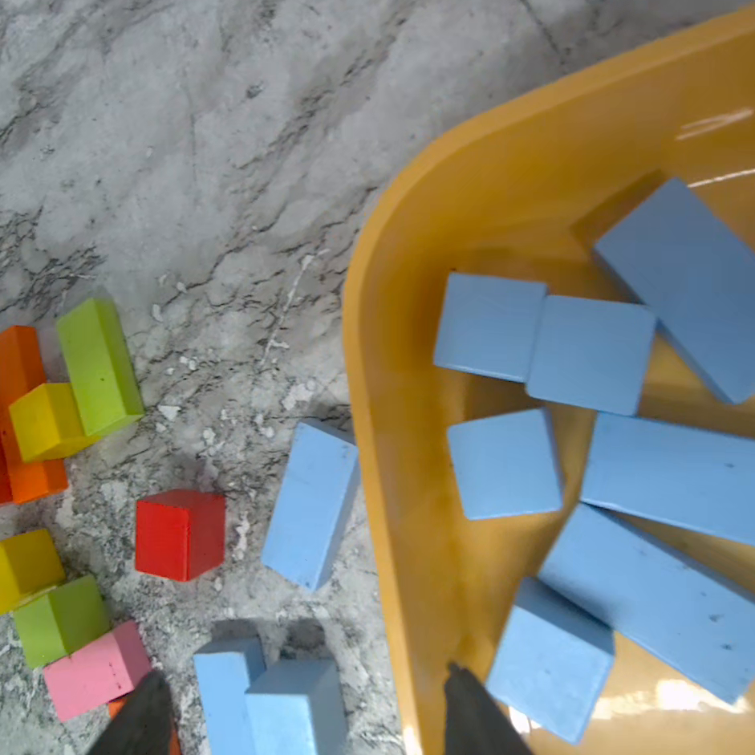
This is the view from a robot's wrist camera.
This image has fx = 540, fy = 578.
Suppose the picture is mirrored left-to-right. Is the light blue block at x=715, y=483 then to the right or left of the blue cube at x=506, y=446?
left
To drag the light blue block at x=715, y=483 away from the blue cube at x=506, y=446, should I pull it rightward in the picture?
yes
